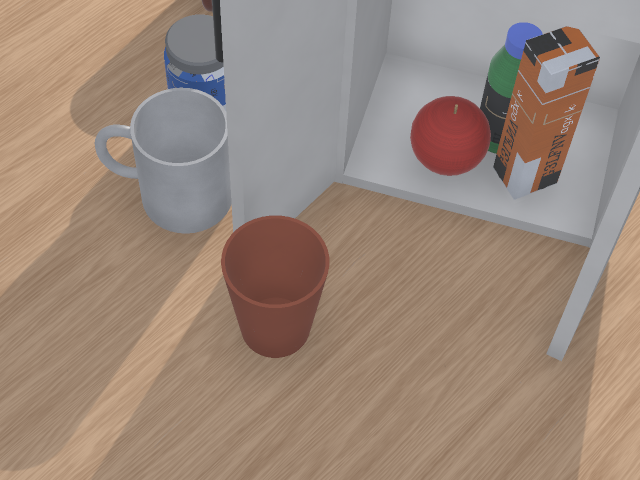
Query: At what distance from the camera does the cup at [275, 277] appear? I need it in inches. Round it.
Result: 39
Query: What is the distance between the camera and the mug at [177, 139]? I need it in inches. Round it.
Result: 42
Query: Guess how far the box at [544, 110] is from the lens. I need it in inches. Round it.
Result: 38
Query: i need the depth for the point at [473, 196]
I need it in inches. Round it.
Result: 42
